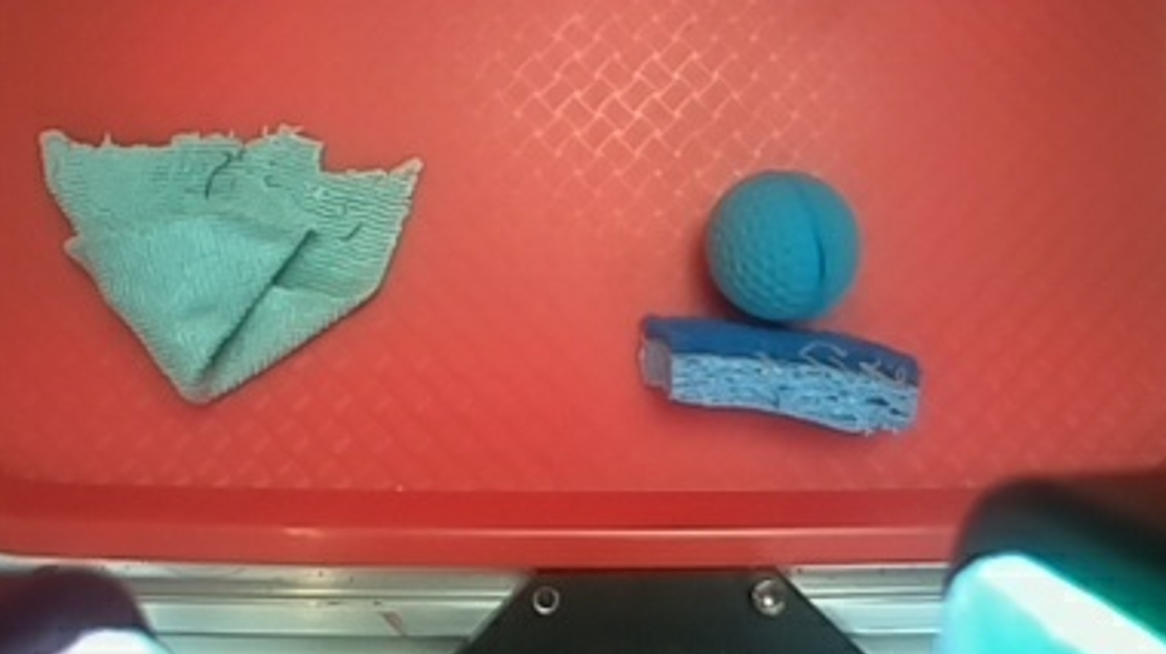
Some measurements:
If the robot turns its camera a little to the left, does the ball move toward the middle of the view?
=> No.
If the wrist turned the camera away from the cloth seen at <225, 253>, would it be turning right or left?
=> Right.
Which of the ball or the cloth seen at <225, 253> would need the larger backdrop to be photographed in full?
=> The cloth.
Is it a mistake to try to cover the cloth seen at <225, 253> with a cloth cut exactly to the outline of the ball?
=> Yes.
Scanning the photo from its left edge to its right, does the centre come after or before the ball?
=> Before.
